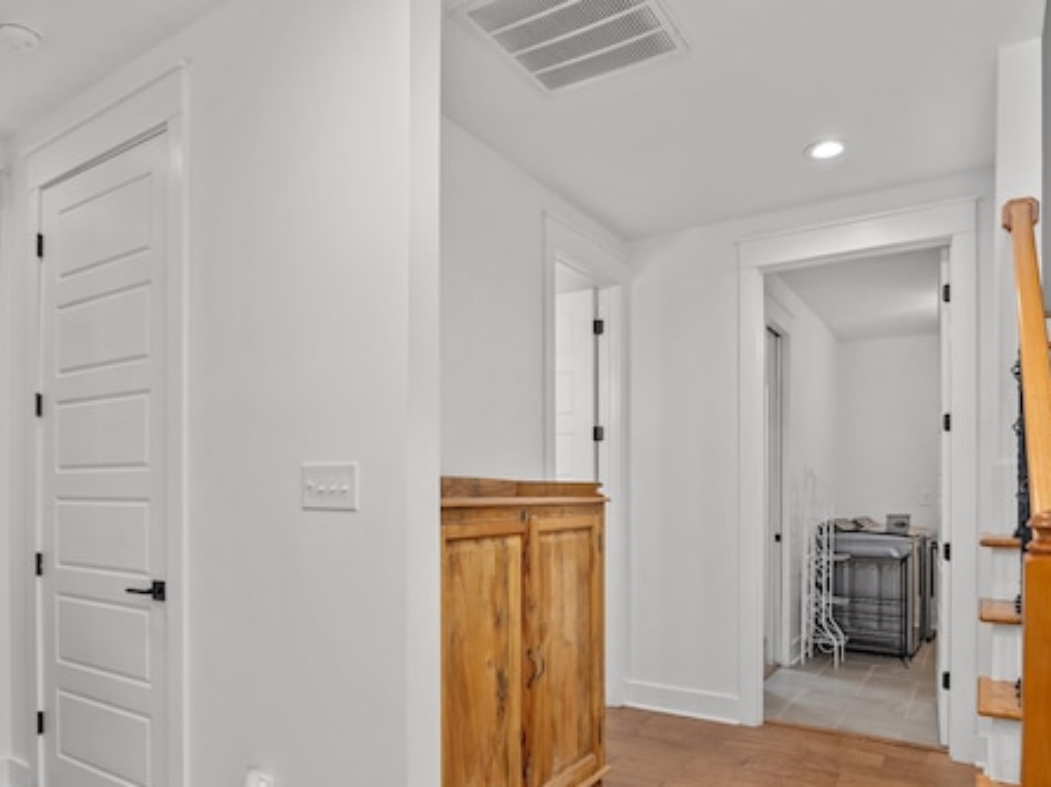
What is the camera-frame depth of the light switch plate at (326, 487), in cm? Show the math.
Opposite edges: (301, 487), (358, 487)
Real size across the line of sight: about 15.0 cm
Size in the image = 358 - 301 = 57 px
Focal length: about 720 px
Depth = focal length * real size / size in the image = 720 * 15.0 / 57 = 189.5 cm
